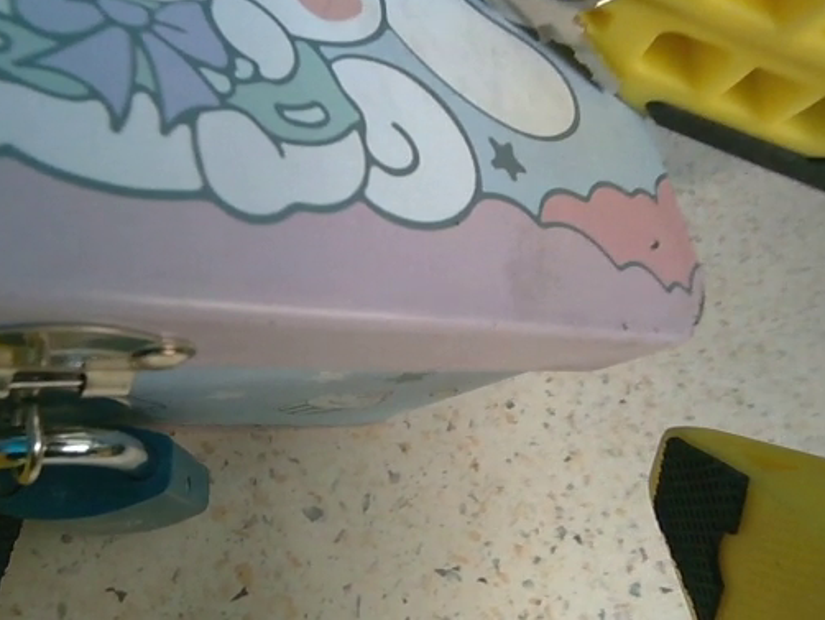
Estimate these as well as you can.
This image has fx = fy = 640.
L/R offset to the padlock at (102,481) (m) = left: 0.03
